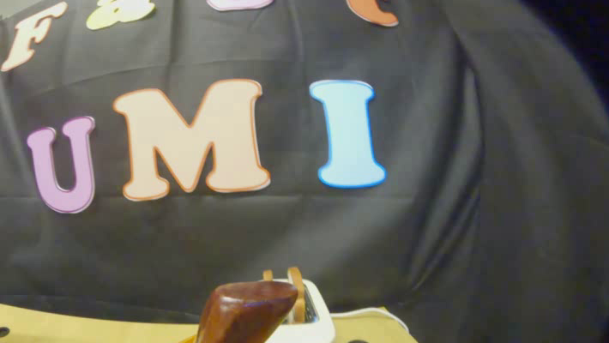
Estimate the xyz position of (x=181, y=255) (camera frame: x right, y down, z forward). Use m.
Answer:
(-0.304, 0.235, 0.612)

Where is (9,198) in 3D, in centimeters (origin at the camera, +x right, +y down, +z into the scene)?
(-88.9, 3.2, 48.4)

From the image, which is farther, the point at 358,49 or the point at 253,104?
the point at 358,49

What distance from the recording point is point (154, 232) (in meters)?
0.600

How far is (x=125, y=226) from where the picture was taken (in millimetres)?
584

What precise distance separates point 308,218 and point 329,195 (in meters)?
0.081

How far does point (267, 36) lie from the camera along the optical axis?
0.688 m

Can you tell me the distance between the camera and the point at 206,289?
0.618 meters

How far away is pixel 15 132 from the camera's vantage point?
0.499 meters

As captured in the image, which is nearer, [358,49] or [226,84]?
[226,84]

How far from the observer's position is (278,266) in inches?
25.23

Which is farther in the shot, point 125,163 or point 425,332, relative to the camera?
point 425,332

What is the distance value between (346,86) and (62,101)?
2.573 ft

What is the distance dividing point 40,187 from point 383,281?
1021mm

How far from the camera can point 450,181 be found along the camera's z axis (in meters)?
0.699

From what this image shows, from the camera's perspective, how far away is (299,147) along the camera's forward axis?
679 millimetres

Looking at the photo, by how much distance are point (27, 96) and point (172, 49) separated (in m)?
0.504

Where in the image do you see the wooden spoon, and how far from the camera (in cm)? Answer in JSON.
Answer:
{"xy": [235, 330], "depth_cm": 7.1}
